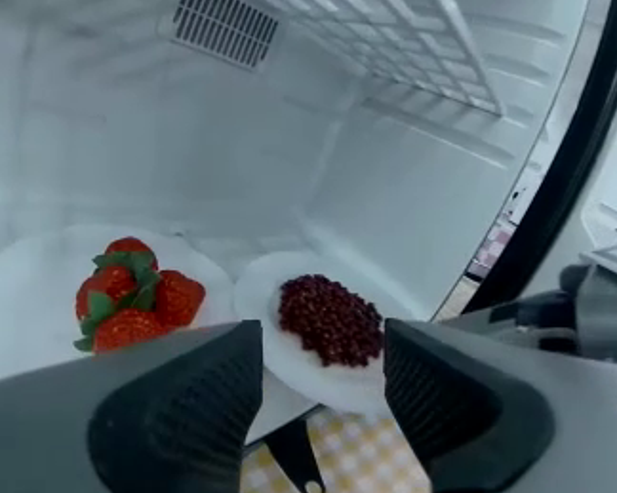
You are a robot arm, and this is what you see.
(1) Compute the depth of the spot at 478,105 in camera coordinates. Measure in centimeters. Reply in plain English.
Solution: In this image, the depth of the spot at 478,105 is roughly 21 cm.
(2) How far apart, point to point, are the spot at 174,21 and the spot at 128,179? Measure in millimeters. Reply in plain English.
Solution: distance from the spot at 174,21 to the spot at 128,179 is roughly 134 mm
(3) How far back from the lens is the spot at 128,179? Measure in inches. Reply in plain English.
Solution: The camera sees the spot at 128,179 at a depth of 9 in.
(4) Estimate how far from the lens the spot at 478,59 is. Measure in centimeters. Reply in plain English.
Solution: The camera is separated from the spot at 478,59 by 12 cm.
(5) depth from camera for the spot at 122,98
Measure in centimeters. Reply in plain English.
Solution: The spot at 122,98 is at a depth of 18 cm.
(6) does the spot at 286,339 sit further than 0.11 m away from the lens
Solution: Yes.
